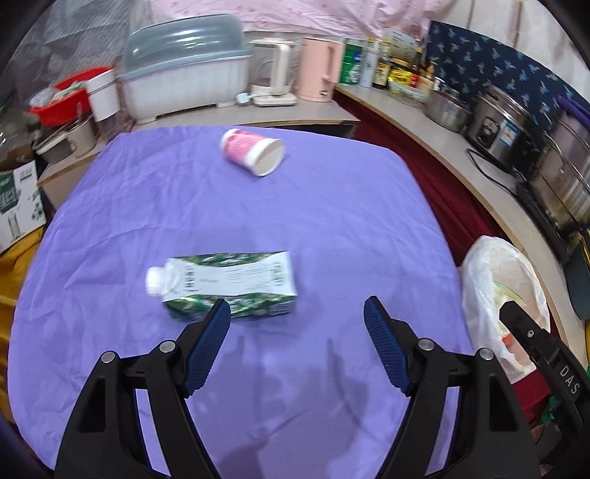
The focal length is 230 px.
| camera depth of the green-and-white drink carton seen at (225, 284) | 18.6 cm. |
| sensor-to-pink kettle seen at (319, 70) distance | 60.2 cm. |
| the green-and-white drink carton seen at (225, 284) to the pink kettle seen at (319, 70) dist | 74.7 cm. |
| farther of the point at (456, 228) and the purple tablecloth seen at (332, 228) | The point at (456, 228). |
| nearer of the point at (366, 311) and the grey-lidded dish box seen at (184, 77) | The point at (366, 311). |
